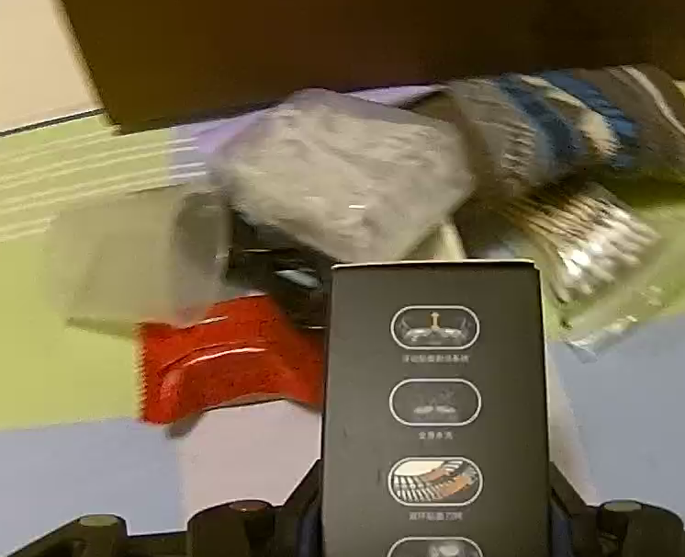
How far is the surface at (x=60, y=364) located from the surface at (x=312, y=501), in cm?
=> 18.6 centimeters
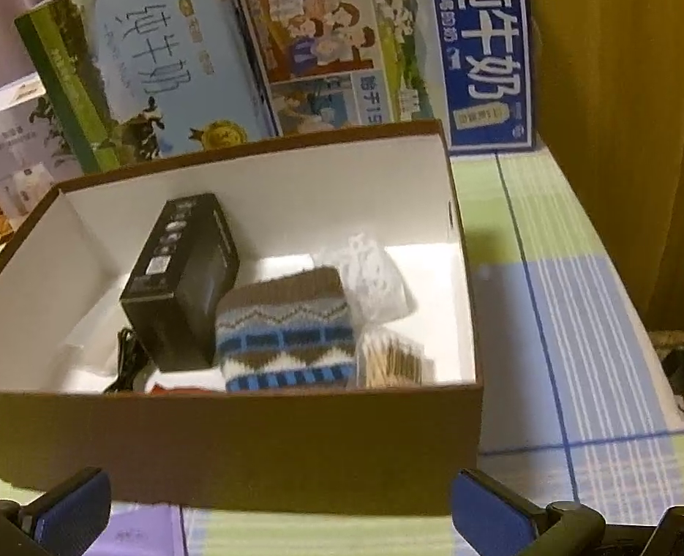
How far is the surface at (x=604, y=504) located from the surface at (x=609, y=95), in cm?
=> 54.9 centimeters
